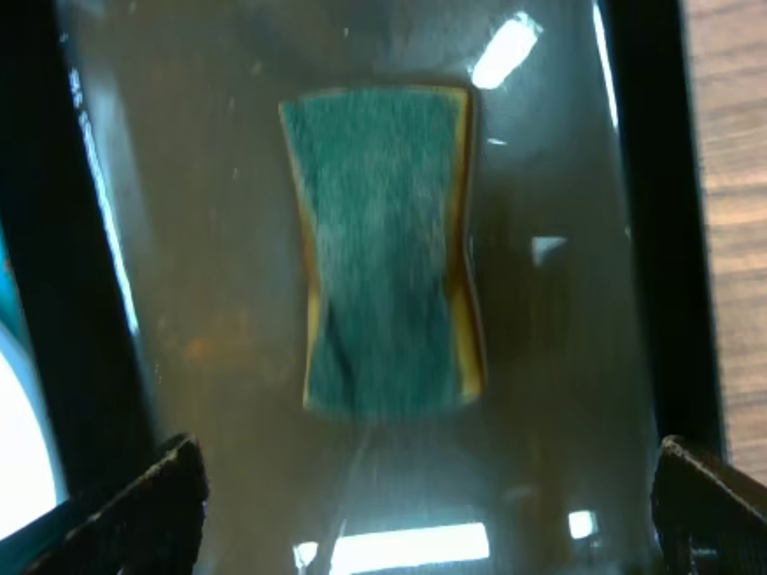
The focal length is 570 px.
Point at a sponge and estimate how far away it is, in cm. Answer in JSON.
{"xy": [380, 156], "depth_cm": 15.5}
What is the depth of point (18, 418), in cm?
20.0
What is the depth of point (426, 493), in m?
0.198
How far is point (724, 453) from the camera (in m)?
0.154
